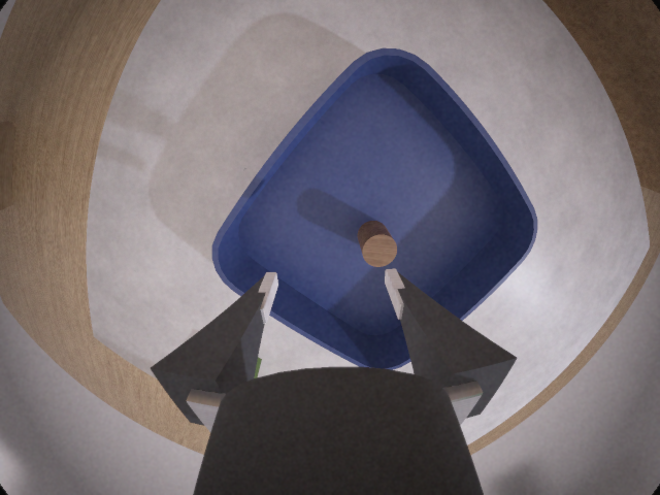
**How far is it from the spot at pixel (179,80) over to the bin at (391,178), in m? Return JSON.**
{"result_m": 0.211}

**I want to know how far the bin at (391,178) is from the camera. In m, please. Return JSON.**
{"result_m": 0.203}

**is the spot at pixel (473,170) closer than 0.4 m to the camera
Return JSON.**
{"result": true}

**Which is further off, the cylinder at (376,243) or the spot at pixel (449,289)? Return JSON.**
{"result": "spot at pixel (449,289)"}

